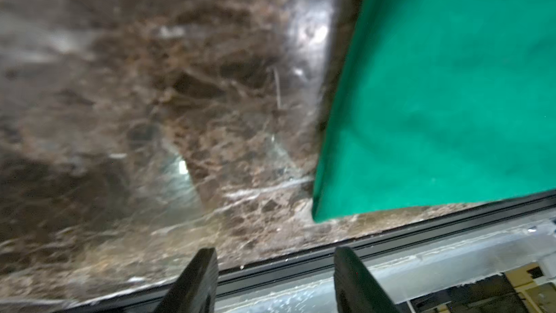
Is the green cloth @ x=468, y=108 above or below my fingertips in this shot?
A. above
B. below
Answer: A
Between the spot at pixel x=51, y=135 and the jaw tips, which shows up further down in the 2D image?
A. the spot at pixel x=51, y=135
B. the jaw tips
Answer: B
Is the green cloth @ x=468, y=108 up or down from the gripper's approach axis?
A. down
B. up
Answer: B
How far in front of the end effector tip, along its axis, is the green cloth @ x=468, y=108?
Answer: 11 millimeters
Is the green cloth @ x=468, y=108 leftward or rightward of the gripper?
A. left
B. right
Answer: B
